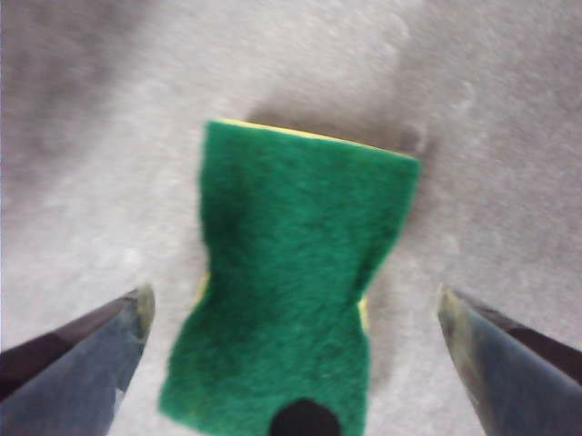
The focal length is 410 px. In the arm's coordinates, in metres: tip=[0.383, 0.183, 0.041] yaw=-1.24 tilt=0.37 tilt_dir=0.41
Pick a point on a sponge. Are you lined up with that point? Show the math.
Sponge: pixel (304, 211)
Where the gripper would land: (297, 295)
Offset right in the picture ~ 0.002 m
Offset up in the picture ~ 0.028 m
Picture right, in the arm's axes = (cos(yaw), sin(yaw)) = (cos(-1.24), sin(-1.24)) = (0.325, -0.946)
Picture up, in the arm's axes = (-sin(yaw), cos(yaw)) = (0.946, 0.325)
Move = offset right * picture right + offset up * picture up = 0.002 * (0.325, -0.946) + 0.028 * (0.946, 0.325) = (0.027, 0.007) m
New position = tip + move = (0.383, 0.183) + (0.027, 0.007) = (0.410, 0.190) m
Distance to move = sqrt(0.027**2 + 0.007**2) = 0.028 m
Lined up (within 0.02 m)? 0.028 >= 0.02, so no
